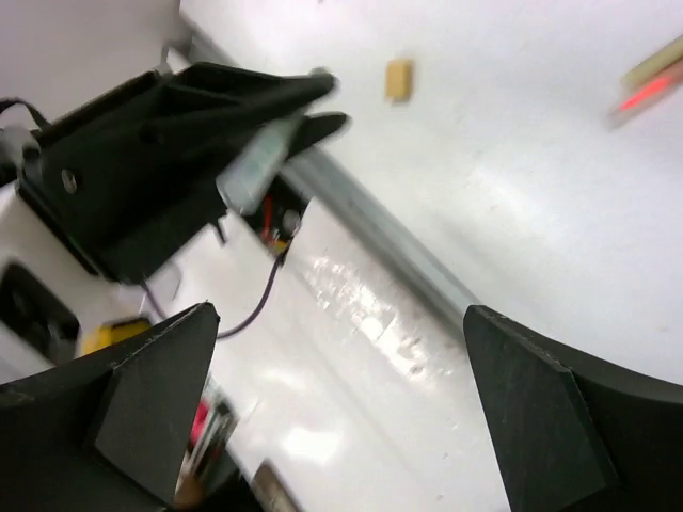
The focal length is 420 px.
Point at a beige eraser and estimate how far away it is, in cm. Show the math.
Position in the image: (399, 69)
Endpoints: (385, 79), (412, 80)
Size in the image = √((412 − 385)² + (80 − 79)²) = 27 px
True size ≈ 2.6 cm
Depth = focal length × true size / size in the image = 420 × 2.6 / 27 = 40.4 cm
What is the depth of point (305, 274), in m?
0.56
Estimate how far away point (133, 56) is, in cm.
65.9
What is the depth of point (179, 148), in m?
0.17
